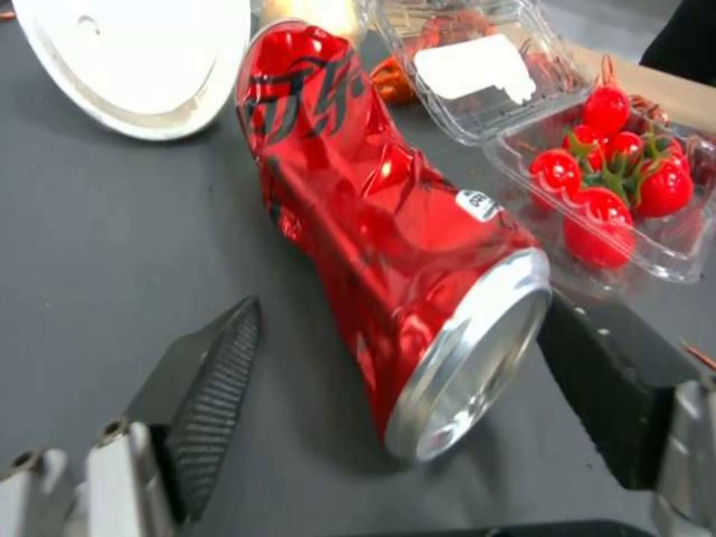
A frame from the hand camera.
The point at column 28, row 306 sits 4 in from the camera.
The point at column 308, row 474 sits 4 in from the camera.
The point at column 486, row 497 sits 4 in from the camera.
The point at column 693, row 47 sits 56 in from the camera.
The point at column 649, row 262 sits 6 in from the camera.
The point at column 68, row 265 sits 5 in from the camera.
